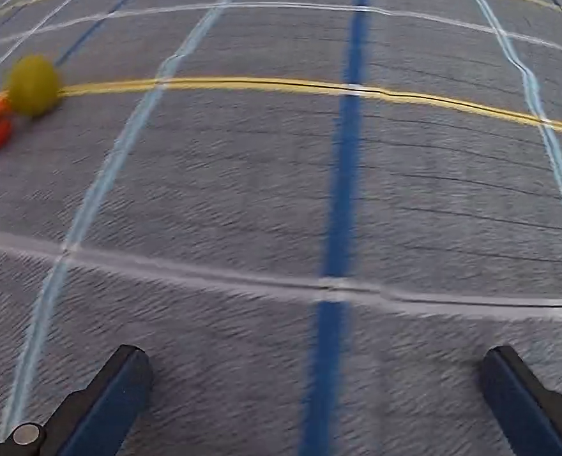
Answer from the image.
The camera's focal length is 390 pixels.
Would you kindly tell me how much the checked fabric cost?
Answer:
I'm sorry, but I can't tell the price of the fabric from a photo.
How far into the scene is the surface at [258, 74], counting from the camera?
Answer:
19.9 cm, roughly.
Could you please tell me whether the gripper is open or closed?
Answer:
It is open.
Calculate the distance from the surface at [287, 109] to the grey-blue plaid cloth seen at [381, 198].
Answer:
I'd say 6.7 cm.
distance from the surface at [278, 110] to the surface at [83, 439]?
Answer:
Roughly 15.6 cm in a straight line.
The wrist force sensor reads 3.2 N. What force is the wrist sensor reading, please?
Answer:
3.2 N
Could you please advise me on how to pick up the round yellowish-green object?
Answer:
Approach it slowly and grip it gently around its sides so that it doesn't roll away or get squashed.
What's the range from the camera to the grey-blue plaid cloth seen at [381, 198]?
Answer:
Around 14.6 cm.
